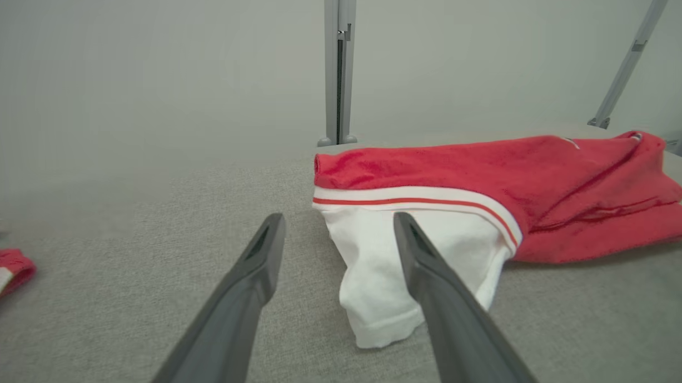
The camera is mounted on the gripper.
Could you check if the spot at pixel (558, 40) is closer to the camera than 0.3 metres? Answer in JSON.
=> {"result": false}
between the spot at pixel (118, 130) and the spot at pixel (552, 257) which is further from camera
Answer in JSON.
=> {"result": "spot at pixel (118, 130)"}
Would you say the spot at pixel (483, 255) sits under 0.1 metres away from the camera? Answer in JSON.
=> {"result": false}
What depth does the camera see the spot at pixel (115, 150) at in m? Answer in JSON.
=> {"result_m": 0.617}
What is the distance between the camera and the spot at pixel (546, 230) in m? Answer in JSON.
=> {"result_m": 0.195}
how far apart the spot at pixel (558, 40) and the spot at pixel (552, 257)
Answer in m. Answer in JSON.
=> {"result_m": 0.915}
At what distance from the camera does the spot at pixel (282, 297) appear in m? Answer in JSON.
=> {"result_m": 0.184}
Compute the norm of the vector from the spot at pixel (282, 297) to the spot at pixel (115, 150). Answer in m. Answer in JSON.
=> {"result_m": 0.663}
